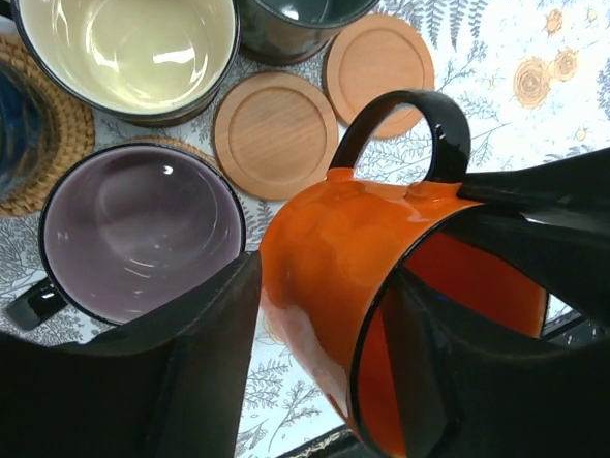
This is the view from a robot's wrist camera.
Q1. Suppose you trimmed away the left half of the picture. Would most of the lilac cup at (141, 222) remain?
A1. no

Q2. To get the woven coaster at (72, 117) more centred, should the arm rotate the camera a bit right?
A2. no

